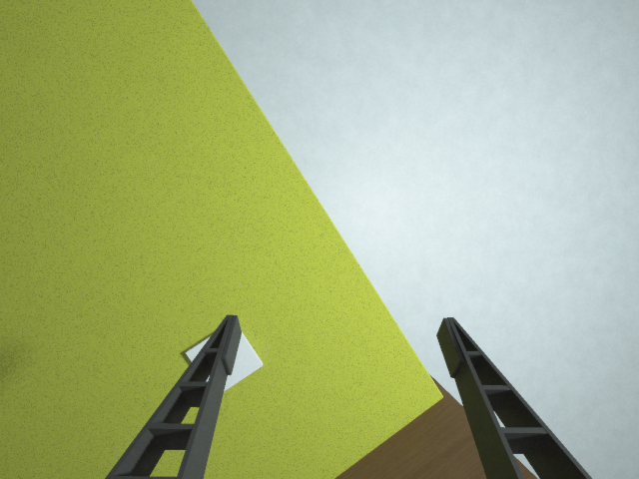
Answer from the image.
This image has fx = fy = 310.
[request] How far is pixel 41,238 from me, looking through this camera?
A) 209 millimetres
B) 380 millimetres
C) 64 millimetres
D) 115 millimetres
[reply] B
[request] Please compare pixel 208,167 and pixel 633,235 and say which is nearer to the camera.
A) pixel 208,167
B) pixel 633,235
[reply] A
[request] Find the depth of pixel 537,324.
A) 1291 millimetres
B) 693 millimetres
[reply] A
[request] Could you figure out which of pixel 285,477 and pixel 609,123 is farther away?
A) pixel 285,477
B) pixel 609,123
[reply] B
